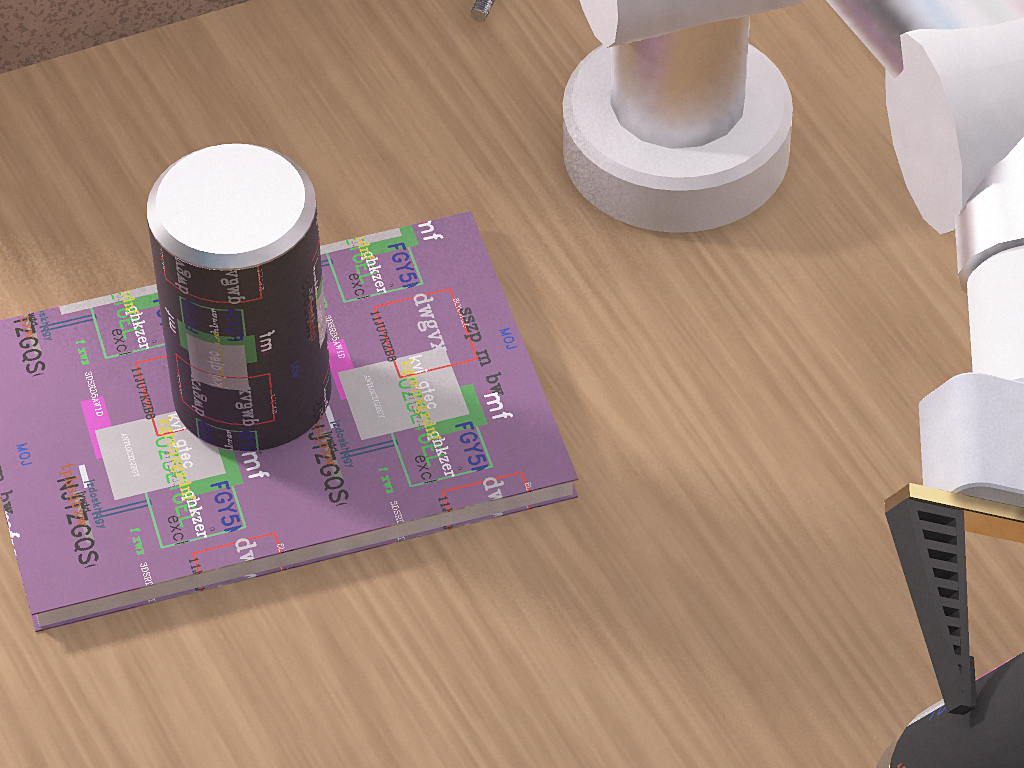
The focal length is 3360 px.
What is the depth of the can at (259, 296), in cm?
132.4
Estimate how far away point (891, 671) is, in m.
1.322
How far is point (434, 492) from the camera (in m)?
1.365
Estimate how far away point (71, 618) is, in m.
1.342
